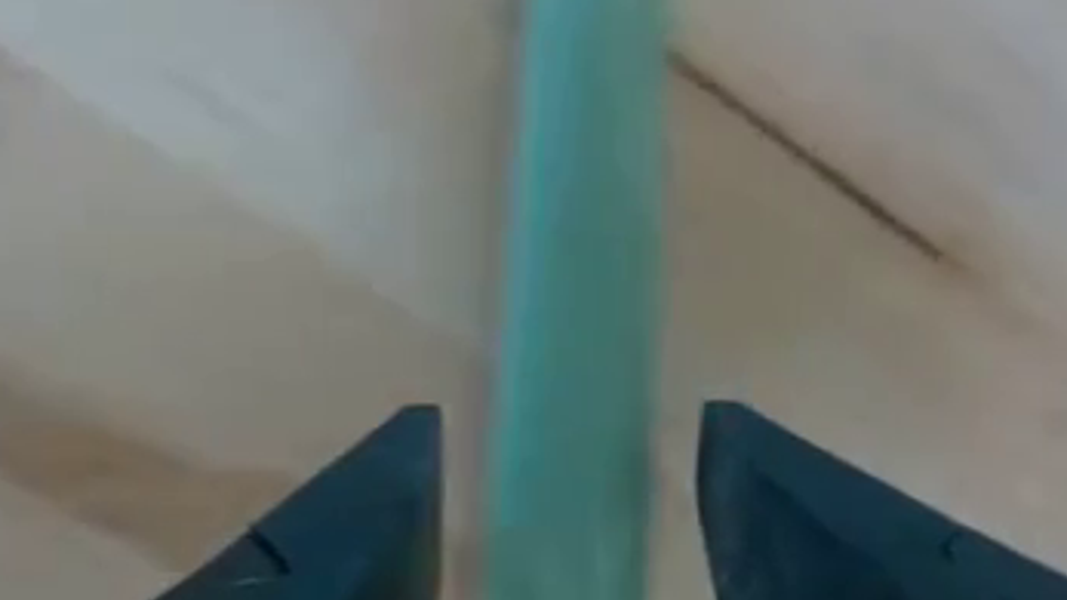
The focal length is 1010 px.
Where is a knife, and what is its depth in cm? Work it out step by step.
Pixel: (576, 266)
Opposite edges: (512, 221), (660, 228)
Size in the image = √((660 - 512)² + (228 - 221)²) = 148 px
Real size ≈ 1.7 cm
Distance = focal length × real size / size in the image = 1010 × 1.7 / 148 = 11.6 cm
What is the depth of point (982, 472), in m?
0.127
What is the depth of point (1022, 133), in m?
0.118
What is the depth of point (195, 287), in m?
0.124
